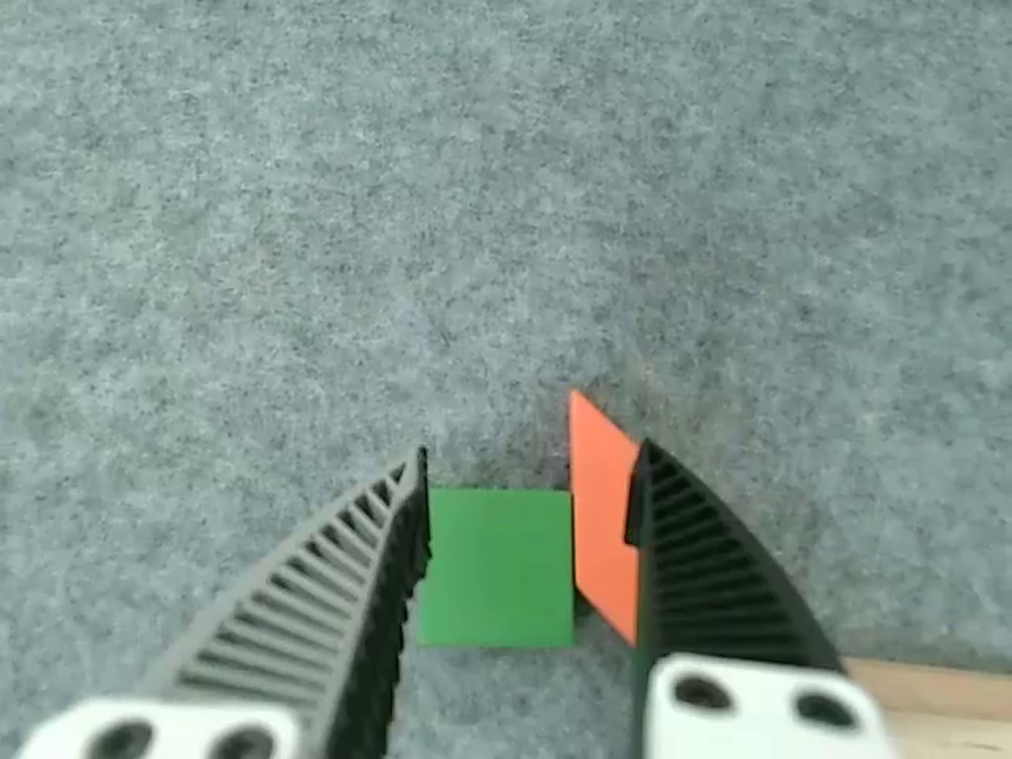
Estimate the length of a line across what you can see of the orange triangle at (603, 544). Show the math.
True size ≈ 4.7 cm
Edge pixels: (603, 415), (603, 615)
Size in the image = 615 − 415 = 200 px
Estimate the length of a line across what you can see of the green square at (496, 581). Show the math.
True size ≈ 3.4 cm
Edge pixels: (496, 490), (496, 645)
Size in the image = 645 − 490 = 155 px
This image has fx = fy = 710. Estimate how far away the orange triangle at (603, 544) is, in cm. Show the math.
Depth = focal length × true size ÷ size in the image = 710 × 4.7 ÷ 200 = 16.7 cm
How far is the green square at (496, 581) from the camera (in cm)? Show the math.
Depth = focal length × true size ÷ size in the image = 710 × 3.4 ÷ 155 = 15.6 cm
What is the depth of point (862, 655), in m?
0.174
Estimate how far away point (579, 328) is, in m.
0.192
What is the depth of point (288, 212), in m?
0.195
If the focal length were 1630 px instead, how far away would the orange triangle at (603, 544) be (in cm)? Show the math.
Depth = focal length × true size ÷ size in the image = 1630 × 4.7 ÷ 200 = 38.3 cm
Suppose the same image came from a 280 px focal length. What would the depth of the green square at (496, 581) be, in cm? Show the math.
Depth = focal length × true size ÷ size in the image = 280 × 3.4 ÷ 155 = 6.1 cm
